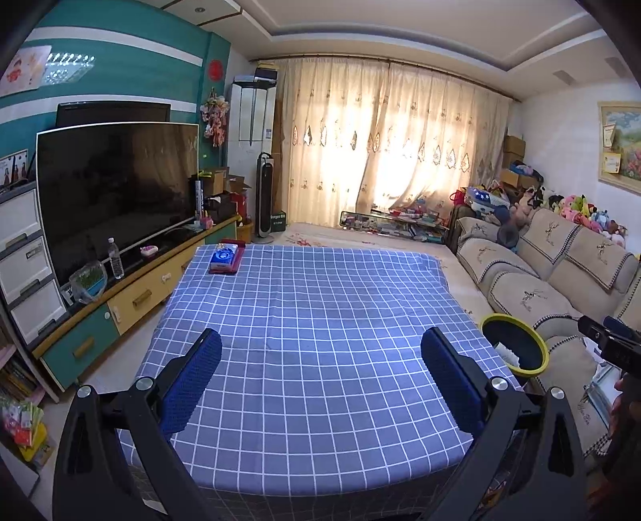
is the checked tablecloth near (x=321, y=321) nearer to camera compared to the surface at (x=479, y=99)
[1] No [2] Yes
2
is the blue pack near (x=222, y=259) nearer to camera compared to the surface at (x=406, y=97)
[1] No [2] Yes
2
is the surface at (x=501, y=374) nearer to camera compared to the surface at (x=395, y=132)
[1] Yes [2] No
1
